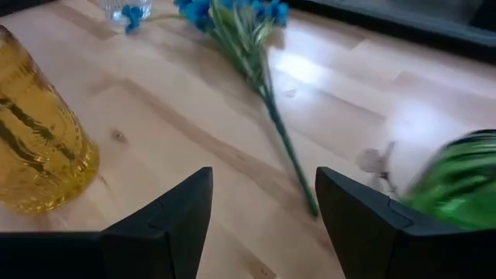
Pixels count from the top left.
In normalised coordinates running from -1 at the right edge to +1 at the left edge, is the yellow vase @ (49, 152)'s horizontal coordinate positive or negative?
positive
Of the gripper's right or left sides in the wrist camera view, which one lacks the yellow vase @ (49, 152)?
right
